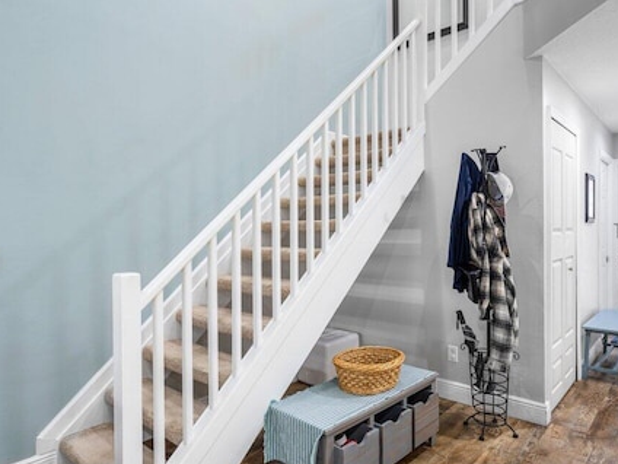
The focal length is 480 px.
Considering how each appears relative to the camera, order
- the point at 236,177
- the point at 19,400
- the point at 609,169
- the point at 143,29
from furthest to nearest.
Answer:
the point at 609,169 > the point at 236,177 > the point at 143,29 > the point at 19,400

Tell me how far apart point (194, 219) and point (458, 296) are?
6.02 feet

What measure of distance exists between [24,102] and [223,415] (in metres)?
1.76

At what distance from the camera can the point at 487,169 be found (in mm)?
2973

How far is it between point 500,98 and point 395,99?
2.21 feet

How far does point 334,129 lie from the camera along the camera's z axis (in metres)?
4.13

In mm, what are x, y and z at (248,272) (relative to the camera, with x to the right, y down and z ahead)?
(-396, 262, 3128)

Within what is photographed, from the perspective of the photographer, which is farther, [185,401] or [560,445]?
[560,445]

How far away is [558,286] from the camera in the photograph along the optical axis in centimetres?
328

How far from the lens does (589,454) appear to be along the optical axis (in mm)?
2591

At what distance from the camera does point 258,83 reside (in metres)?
3.51

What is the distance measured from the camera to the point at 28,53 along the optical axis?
234 centimetres

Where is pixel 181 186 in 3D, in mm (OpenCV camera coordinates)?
(-797, -286, 2987)

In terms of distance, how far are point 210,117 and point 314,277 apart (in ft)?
4.59

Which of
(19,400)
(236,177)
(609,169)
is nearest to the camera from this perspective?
(19,400)

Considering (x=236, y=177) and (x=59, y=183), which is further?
(x=236, y=177)

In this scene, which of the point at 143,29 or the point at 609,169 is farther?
the point at 609,169

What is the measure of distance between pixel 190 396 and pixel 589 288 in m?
3.69

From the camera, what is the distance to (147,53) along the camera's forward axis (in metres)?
2.83

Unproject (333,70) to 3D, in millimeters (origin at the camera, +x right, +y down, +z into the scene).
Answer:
(209, -1407, 4169)

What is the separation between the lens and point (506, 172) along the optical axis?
308cm

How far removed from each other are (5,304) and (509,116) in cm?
303

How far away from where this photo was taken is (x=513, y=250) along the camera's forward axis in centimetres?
309
